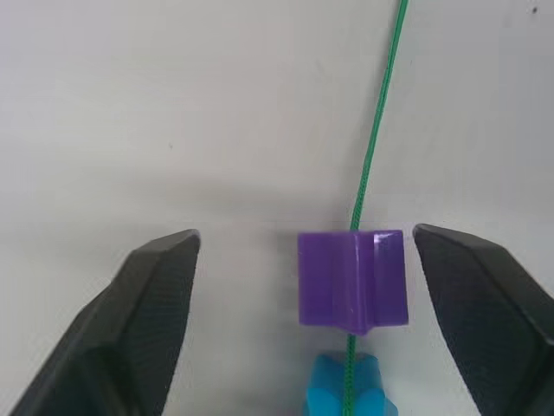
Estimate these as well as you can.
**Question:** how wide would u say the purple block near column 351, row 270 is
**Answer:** 2.8 centimetres

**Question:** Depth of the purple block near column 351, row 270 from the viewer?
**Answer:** 8.9 centimetres

